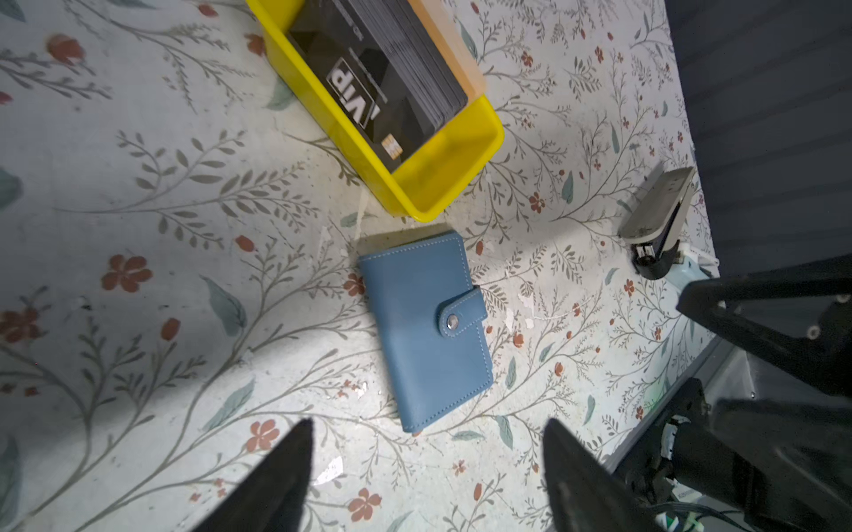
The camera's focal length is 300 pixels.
<question>How far would the fingers have to move in a straight line to touch the yellow tray at (445, 169)?
(A) 6 inches
(B) 3 inches
(C) 4 inches</question>
<answer>(A)</answer>
